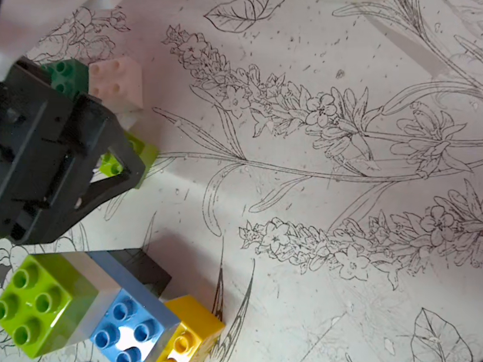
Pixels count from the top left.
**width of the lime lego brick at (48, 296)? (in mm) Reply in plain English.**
Close to 37mm.

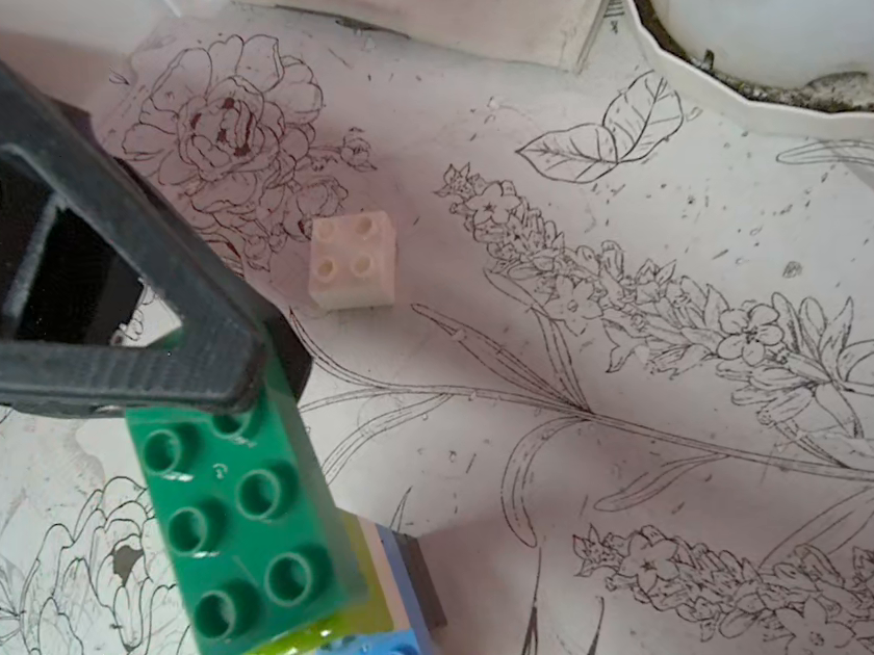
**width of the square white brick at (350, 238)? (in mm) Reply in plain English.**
Close to 35mm.

